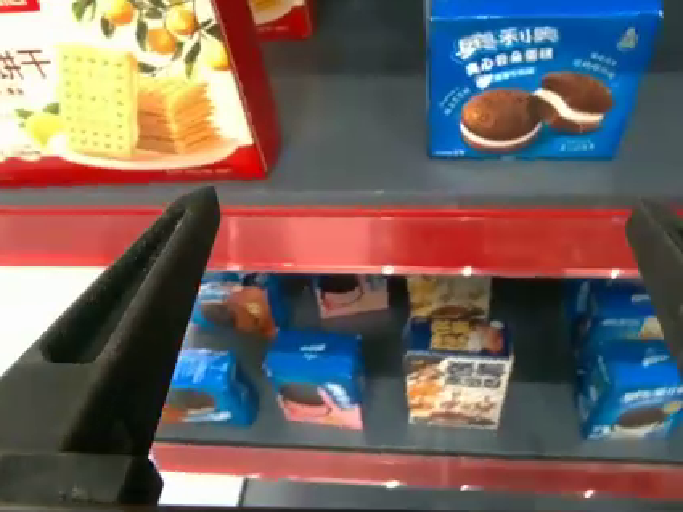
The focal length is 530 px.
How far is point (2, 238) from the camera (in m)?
0.335
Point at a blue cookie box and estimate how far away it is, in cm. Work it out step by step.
Location: (535, 15)
Opposite edges: (428, 56), (650, 56)
Size in the image = 650 - 428 = 222 px
True size ≈ 11.3 cm
Distance from the camera = focal length × true size / size in the image = 530 × 11.3 / 222 = 27.0 cm
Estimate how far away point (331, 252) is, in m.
0.319
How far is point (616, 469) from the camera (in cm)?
59.0
